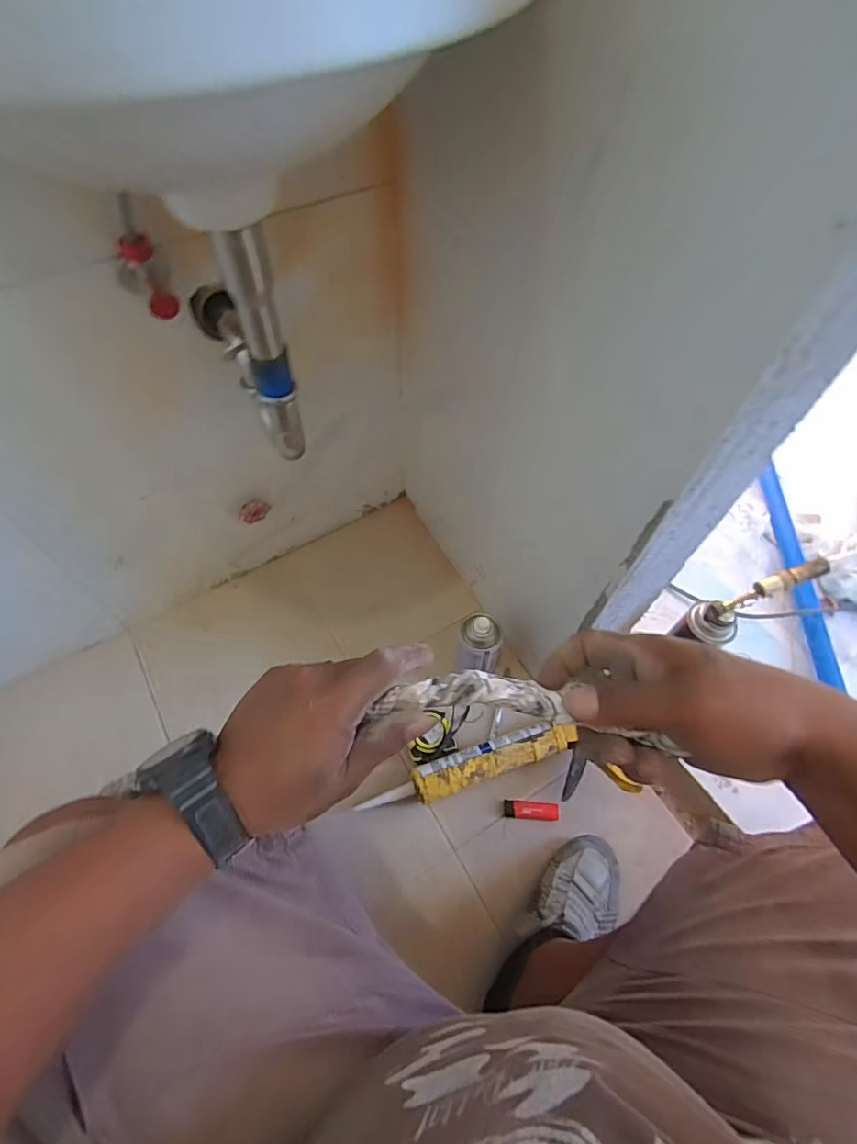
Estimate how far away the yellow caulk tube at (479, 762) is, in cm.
77.4
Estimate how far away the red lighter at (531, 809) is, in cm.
77.2
